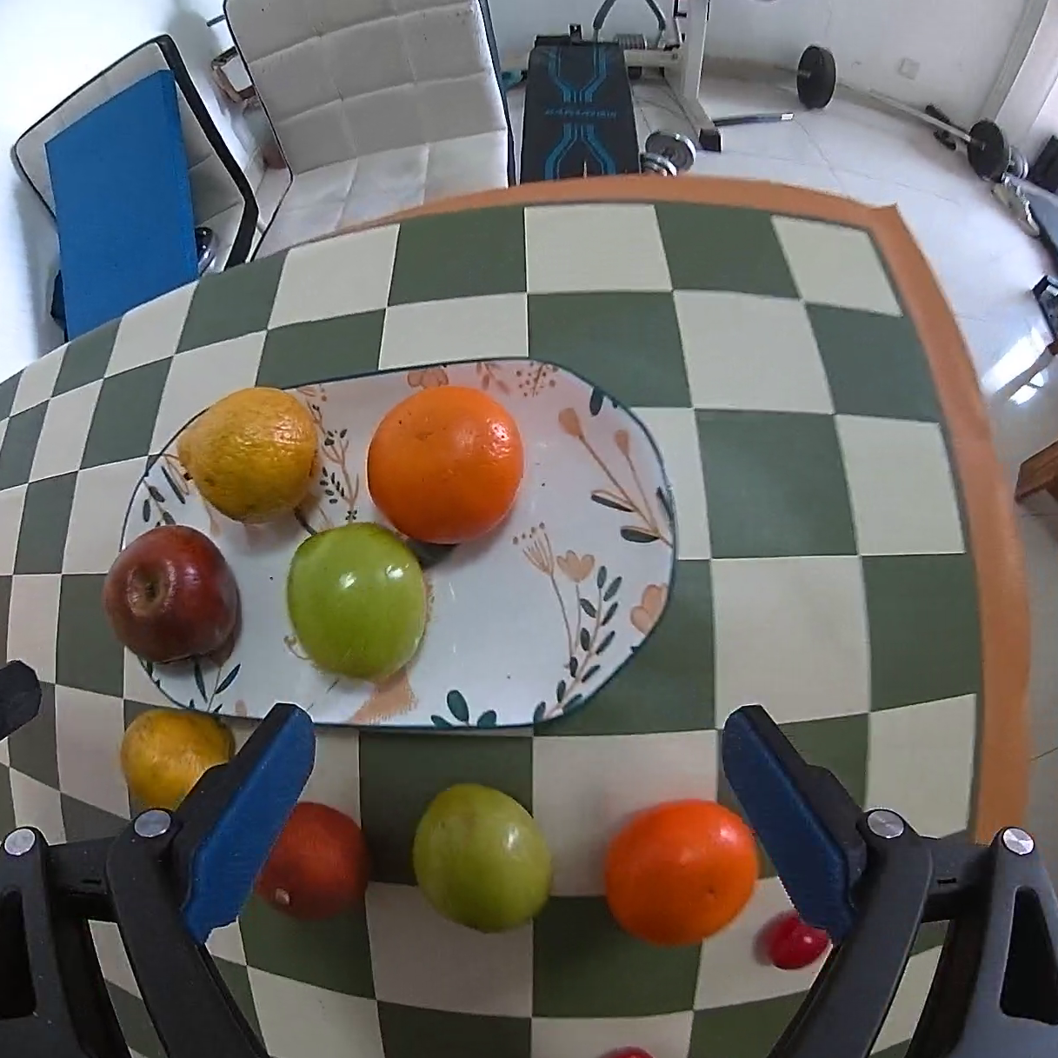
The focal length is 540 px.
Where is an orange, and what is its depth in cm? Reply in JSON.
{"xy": [444, 463], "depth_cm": 19.2}
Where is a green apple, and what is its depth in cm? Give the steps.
Location: (357, 600)
Edge pixels: (357, 522), (357, 681)
Apparent size = 681 - 522 = 159 px
Real size ≈ 6.1 cm
Distance from the camera = focal length * real size / apparent size = 540 * 6.1 / 159 = 20.7 cm
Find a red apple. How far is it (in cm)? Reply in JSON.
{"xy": [171, 593], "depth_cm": 19.0}
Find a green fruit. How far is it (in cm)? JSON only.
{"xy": [482, 856], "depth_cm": 17.3}
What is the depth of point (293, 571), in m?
0.194
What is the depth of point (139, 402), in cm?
29.0
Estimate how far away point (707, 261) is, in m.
0.263
